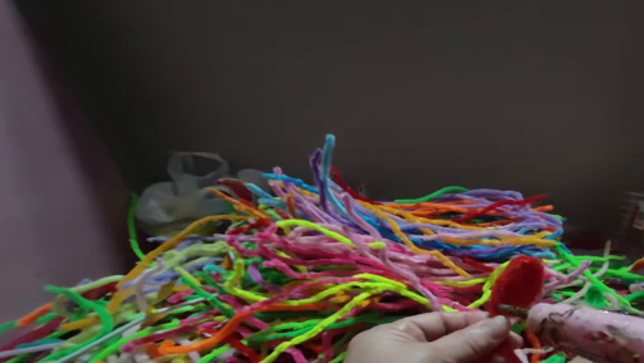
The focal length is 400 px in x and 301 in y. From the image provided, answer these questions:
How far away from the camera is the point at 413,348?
163 mm

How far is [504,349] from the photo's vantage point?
0.169 m

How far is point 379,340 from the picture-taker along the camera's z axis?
17.7 cm

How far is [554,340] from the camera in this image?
0.458 ft

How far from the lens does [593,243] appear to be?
44.9 cm

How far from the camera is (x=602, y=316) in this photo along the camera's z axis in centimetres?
12.6

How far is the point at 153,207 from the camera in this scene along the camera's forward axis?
56.2 centimetres

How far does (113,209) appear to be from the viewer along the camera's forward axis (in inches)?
23.08
